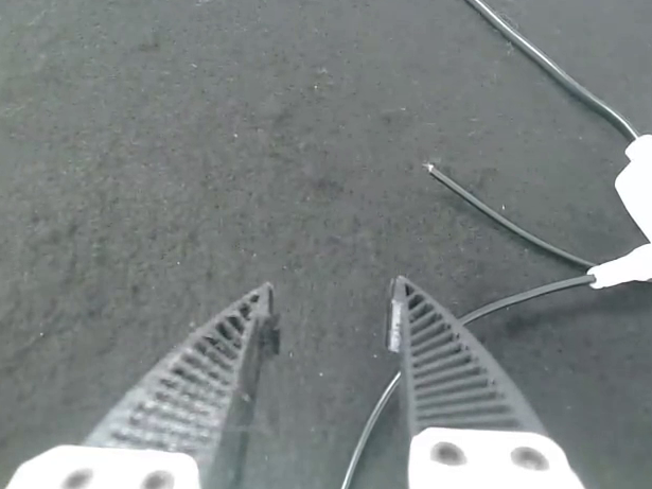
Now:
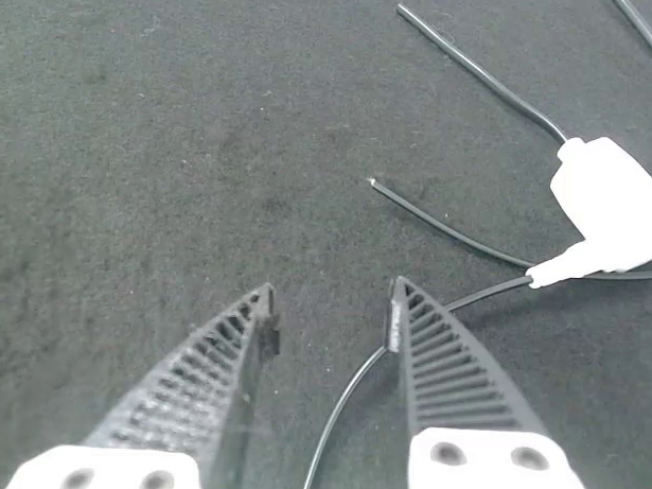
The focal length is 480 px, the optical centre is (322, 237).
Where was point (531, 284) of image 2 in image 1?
[593, 284]
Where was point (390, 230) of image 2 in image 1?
[444, 218]
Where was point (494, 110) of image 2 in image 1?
[558, 102]
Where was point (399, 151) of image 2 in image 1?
[456, 138]
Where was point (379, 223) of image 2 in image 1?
[433, 210]
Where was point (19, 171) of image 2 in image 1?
[70, 135]
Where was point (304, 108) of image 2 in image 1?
[360, 88]
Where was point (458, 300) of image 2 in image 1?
[512, 296]
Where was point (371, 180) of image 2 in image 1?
[428, 166]
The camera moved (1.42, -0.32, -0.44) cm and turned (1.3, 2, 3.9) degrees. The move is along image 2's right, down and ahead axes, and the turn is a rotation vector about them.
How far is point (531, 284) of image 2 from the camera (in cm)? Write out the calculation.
Same point in image 1: (593, 284)
Lens distortion: small
Without the rotation = (593, 284) rotated by (-1.3, -2, -3.9) degrees = (575, 276)
Disparity in x = 575 - 531 = 44 px
Pixels from centre = 575 - 322 = 253 px
Depth = (focal length * move right - pixels from centre * move ahead) / disparity = (480 * 1.42 - 253 * (-0.44)) / 44 = (681.6 - (-111.32)) / 44 = 792.92 / 44 = 18.0 cm
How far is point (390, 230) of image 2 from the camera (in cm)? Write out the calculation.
Same point in image 1: (444, 218)
Lens distortion: small
Without the rotation = (444, 218) rotated by (-1.3, -2, -3.9) degrees = (425, 221)
Disparity in x = 425 - 390 = 35 px
Pixels from centre = 425 - 322 = 103 px
Depth = (focal length * move right - pixels from centre * move ahead) / disparity = (480 * 1.42 - 103 * (-0.44)) / 35 = (681.6 - (-45.32)) / 35 = 726.92 / 35 = 20.8 cm
